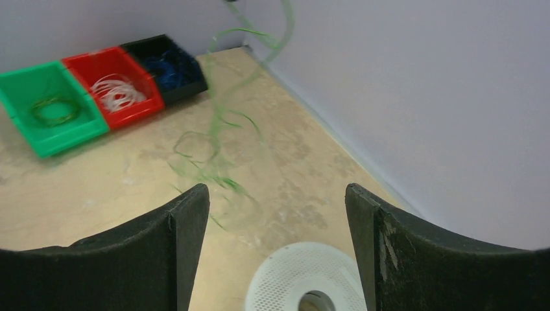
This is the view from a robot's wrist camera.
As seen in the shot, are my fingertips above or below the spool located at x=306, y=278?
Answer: above
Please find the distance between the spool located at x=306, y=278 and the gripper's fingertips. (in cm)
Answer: 30.8 cm
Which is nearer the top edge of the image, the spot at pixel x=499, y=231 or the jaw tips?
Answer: the jaw tips
